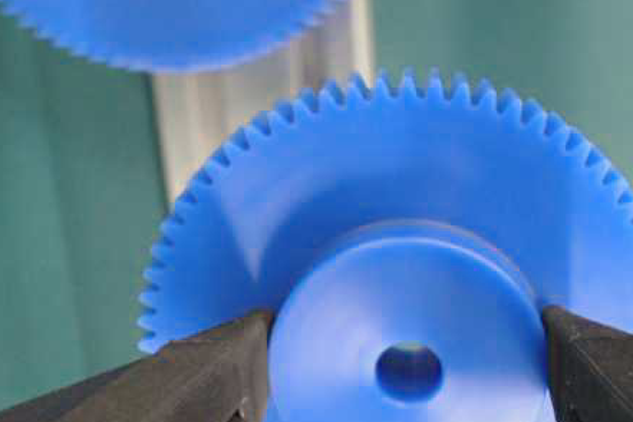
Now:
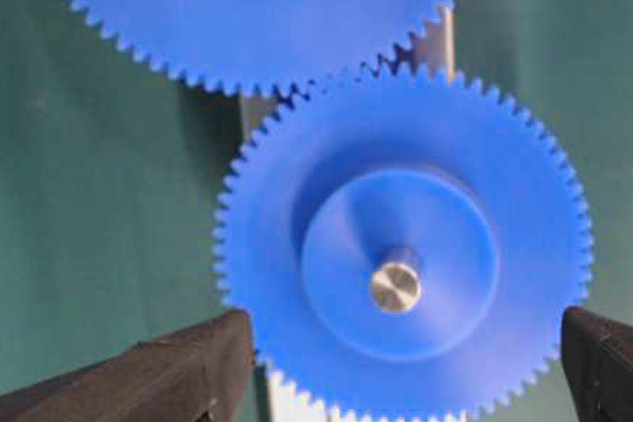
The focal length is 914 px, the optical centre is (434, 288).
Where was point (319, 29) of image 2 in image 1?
[234, 14]
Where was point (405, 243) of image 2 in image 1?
moved
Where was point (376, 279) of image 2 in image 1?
moved
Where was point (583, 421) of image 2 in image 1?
on the gripper
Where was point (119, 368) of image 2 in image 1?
on the gripper
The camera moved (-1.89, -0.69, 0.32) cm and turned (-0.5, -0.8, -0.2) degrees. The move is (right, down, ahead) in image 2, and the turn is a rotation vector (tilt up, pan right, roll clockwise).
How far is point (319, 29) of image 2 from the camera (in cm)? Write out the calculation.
In image 1: (234, 14)
Lens distortion: small
Without the rotation = (234, 14) rotated by (0.5, 0.8, 0.2) degrees = (248, 5)
Shift in x = 248 - 319 = -71 px
Pixels from centre = 248 - 434 = -186 px
Depth = (focal length * move right - pixels from centre * move ahead) / shift = (914 * (-1.89) - (-186) * 0.32) / (-71) = (-1727.46 - (-59.52)) / (-71) = -1667.94 / (-71) = 23.5 cm
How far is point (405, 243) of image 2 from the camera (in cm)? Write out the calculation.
In image 1: it moved, so can't triangulate
Depth ~ 23.2 cm
